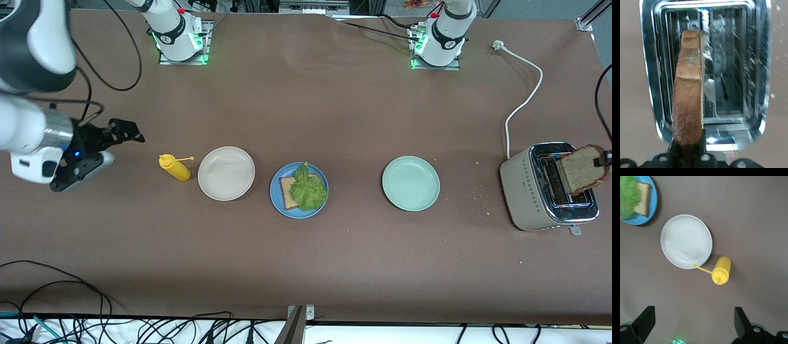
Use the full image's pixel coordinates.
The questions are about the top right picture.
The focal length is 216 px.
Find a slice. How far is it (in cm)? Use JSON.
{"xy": [688, 91], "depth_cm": 14.3}
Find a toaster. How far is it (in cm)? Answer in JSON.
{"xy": [650, 35], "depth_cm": 24.6}
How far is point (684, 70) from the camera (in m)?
0.16
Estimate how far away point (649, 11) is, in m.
0.24
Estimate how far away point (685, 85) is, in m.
0.15
